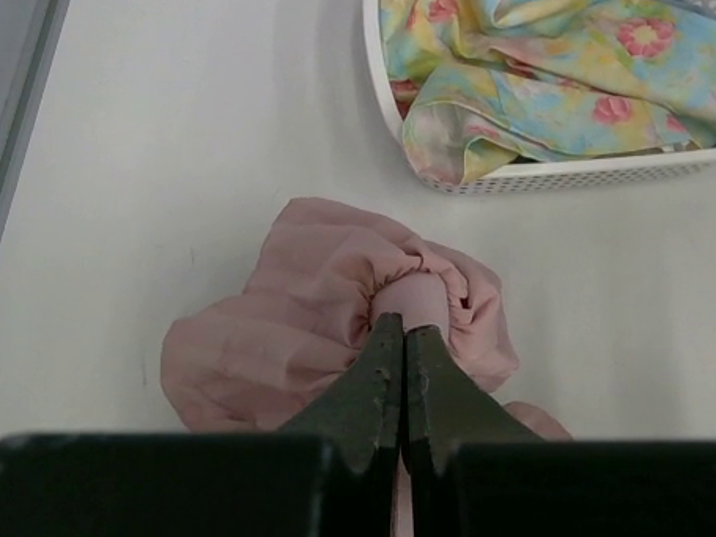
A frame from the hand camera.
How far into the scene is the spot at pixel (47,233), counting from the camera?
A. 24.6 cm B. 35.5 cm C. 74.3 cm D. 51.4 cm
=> D.
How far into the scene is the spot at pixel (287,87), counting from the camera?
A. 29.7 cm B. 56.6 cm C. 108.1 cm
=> B.
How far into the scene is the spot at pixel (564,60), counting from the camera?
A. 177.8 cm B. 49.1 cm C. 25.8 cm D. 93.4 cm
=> B.
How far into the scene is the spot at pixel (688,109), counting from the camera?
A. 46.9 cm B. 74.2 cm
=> A.
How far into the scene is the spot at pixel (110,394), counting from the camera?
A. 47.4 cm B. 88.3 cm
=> A.
